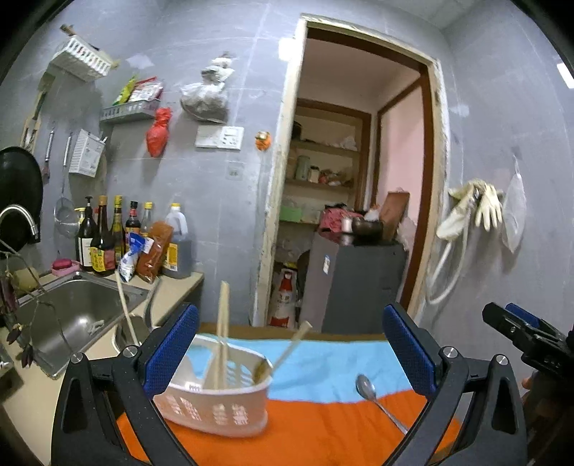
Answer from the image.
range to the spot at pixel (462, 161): 754 mm
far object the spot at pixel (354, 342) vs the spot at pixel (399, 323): the spot at pixel (354, 342)
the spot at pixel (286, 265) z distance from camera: 2001 mm
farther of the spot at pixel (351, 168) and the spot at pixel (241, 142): the spot at pixel (351, 168)
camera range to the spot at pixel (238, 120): 702 mm
